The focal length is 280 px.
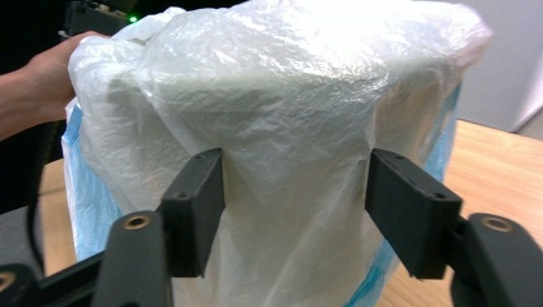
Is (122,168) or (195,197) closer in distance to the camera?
(195,197)

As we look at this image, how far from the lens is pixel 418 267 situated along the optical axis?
7.2 centimetres

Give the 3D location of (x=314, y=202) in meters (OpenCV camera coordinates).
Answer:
(0.017, 0.020, 0.110)

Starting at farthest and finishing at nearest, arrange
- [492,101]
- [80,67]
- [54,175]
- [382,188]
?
1. [492,101]
2. [54,175]
3. [80,67]
4. [382,188]

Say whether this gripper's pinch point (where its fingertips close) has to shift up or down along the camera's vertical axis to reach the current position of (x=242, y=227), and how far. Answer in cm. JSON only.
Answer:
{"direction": "down", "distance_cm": 2.5}

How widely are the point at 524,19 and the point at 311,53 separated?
69.23 inches

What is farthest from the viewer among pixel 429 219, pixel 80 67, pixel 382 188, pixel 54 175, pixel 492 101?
pixel 492 101

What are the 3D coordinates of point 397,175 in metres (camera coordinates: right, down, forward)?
(0.037, 0.007, 0.081)

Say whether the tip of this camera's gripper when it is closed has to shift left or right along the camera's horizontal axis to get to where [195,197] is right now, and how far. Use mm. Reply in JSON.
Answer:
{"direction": "left", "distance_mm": 28}

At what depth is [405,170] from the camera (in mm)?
82

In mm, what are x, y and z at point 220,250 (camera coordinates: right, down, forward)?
(-23, 44, 127)

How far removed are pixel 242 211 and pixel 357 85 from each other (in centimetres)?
6.5

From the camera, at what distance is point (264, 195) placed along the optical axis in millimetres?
108

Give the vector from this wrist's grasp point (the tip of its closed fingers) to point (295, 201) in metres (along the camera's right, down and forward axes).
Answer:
(0.001, 0.012, -0.004)

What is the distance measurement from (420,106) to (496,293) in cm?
7.5

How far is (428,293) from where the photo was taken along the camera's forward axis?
0.734 ft

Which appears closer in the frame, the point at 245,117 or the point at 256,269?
the point at 245,117

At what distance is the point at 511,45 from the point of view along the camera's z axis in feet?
4.426

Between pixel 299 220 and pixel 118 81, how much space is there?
0.285 ft

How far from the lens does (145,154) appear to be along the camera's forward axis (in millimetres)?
121

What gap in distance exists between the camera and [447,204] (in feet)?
0.219

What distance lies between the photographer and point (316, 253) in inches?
4.75

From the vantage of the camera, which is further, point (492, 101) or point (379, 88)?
point (492, 101)

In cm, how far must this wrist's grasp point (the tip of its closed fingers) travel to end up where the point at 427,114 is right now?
6.0

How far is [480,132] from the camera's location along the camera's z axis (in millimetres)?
437

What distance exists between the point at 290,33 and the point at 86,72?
8.3cm

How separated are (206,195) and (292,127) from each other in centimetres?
3.7
